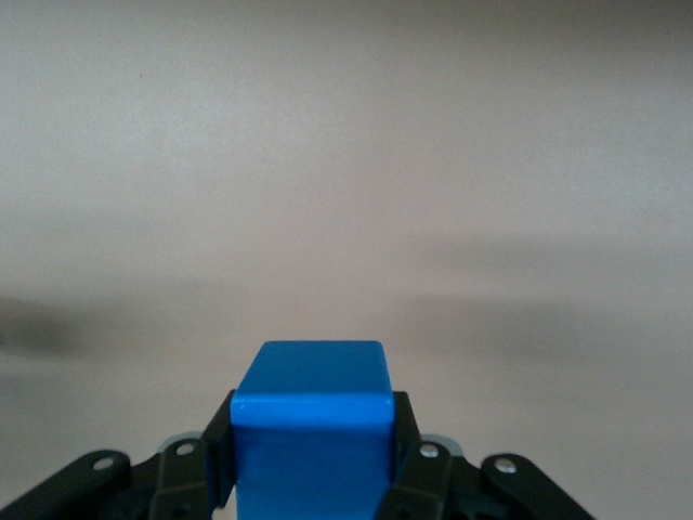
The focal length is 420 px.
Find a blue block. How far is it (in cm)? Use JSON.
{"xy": [311, 403], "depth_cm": 12.8}
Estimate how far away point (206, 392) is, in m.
0.460
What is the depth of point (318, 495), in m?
0.130
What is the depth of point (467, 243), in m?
0.415
